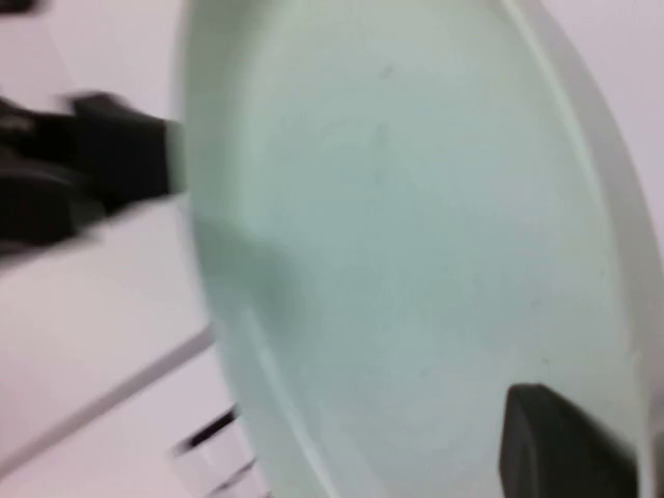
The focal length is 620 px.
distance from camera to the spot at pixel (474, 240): 13.1 cm
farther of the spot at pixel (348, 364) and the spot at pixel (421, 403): the spot at pixel (348, 364)
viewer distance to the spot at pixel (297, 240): 20.8 cm
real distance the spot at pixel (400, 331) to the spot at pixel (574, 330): 6.8 cm
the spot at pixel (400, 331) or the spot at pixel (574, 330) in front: the spot at pixel (574, 330)
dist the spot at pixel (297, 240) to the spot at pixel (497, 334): 9.1 cm
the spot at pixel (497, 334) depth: 13.2 cm
